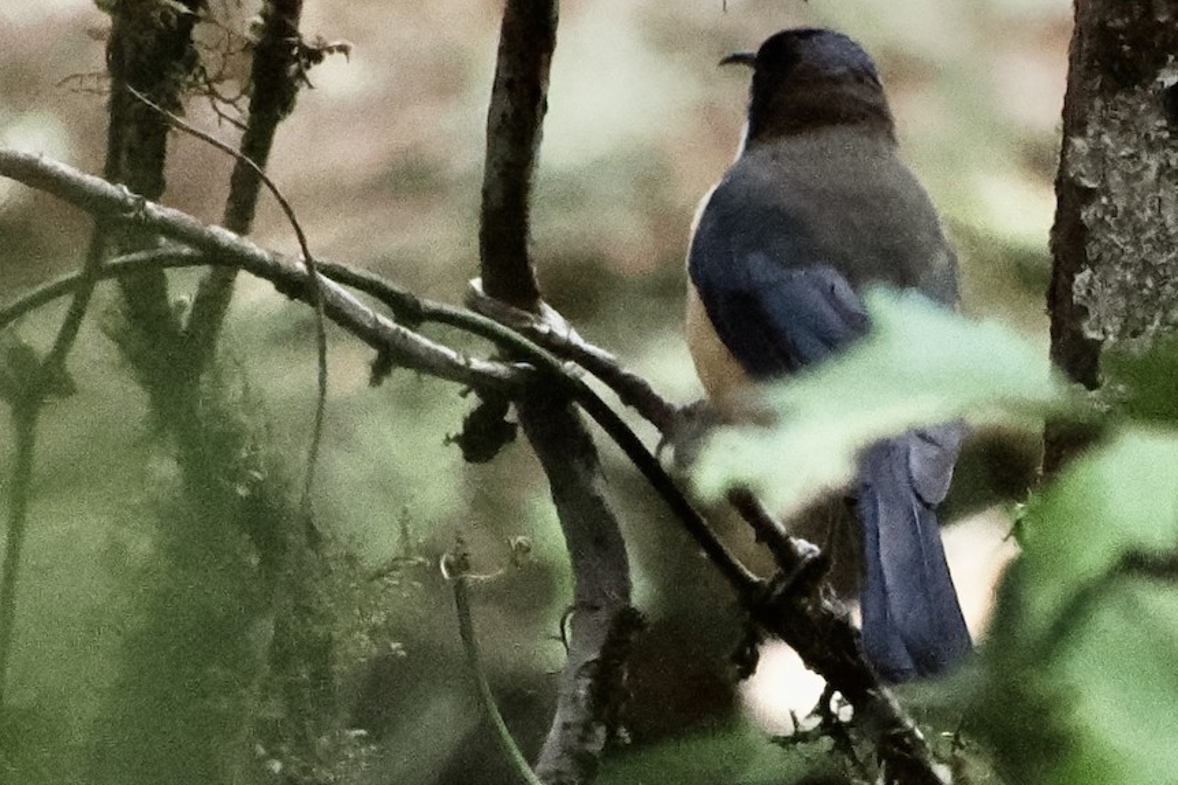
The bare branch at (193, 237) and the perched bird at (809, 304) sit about 20.0 cm from each other.
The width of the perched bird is 7.3 cm.
